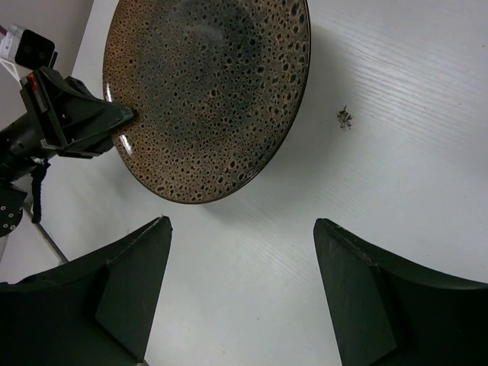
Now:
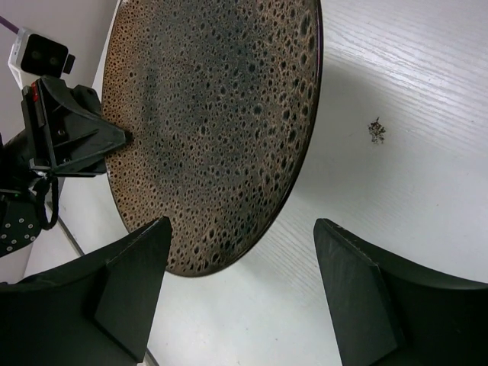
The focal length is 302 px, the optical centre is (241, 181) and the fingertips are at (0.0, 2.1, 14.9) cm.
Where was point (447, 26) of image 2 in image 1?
[401, 24]
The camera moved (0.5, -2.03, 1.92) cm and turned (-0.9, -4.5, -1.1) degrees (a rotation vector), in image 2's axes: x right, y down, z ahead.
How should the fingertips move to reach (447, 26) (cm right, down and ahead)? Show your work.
Same point in image 1: (401, 24)
Lens distortion: too large to triangulate
Depth ≈ 24.0 cm
Right of the camera ≈ 16.7 cm
Down from the camera ≈ -12.6 cm
From the fingertips = (right, down, depth) − fingertips = (16.7, -12.6, 24.0) − (0.0, 2.1, 14.9) = (16.7, -14.7, 9.1) cm
Between the fingers? no
